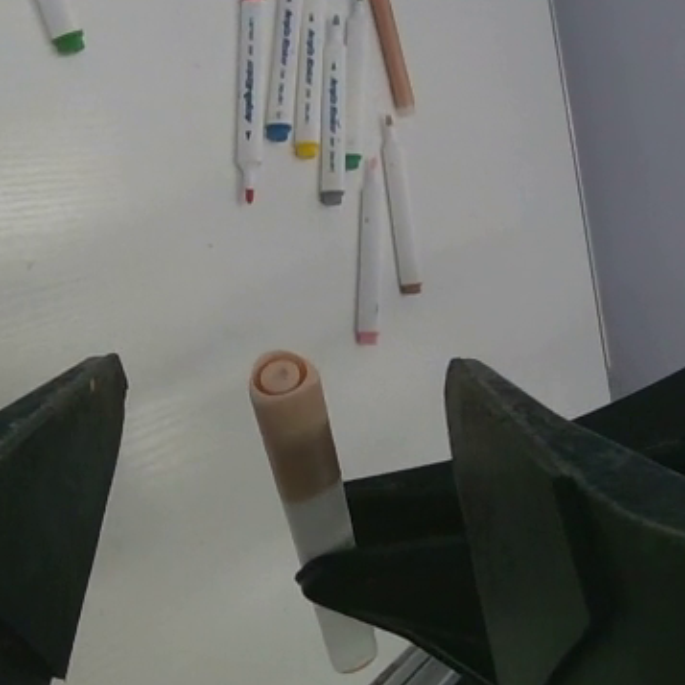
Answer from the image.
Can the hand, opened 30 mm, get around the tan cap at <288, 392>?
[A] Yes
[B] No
A
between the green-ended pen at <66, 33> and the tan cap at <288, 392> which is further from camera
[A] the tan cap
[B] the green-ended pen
B
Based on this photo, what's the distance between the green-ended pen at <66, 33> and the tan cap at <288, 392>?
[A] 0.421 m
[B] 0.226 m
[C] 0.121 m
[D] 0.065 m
B
